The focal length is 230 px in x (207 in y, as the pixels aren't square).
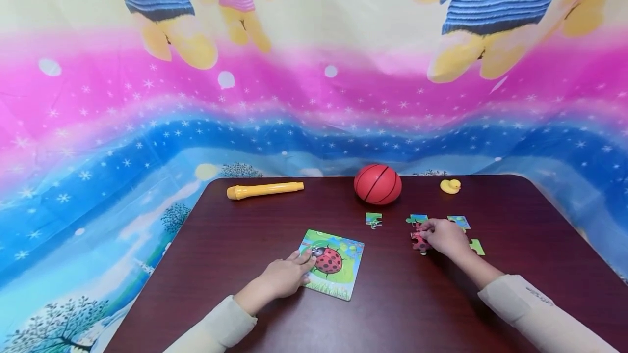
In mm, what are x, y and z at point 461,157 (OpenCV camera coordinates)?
(447, -62, 682)

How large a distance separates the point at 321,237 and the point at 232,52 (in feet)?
1.692

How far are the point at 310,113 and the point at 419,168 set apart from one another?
1.344ft

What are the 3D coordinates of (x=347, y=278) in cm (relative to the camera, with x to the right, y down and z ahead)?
(8.1, 24.7, 50.2)

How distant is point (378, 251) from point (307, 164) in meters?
0.354

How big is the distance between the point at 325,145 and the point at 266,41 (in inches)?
11.81

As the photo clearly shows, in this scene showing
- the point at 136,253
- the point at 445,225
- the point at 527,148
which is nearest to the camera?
the point at 445,225

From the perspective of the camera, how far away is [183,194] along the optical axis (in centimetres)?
68.8

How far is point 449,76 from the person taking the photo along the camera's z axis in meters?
0.442

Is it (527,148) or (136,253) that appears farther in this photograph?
(527,148)

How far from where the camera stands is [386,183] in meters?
0.583

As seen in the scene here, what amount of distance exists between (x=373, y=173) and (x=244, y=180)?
0.446 metres

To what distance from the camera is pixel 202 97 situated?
1.814 ft

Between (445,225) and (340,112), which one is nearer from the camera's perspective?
(445,225)

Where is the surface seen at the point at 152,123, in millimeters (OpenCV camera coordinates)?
(-394, -149, 576)

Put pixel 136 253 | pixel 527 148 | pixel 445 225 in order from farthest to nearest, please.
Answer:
1. pixel 527 148
2. pixel 136 253
3. pixel 445 225

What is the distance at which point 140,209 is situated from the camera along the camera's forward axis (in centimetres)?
55.0

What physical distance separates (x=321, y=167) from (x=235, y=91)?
33.6 cm

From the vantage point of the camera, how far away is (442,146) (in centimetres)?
65.0

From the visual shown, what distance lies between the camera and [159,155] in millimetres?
594

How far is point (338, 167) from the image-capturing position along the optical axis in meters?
0.720

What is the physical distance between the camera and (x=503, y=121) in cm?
59.0

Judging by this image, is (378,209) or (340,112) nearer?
(340,112)
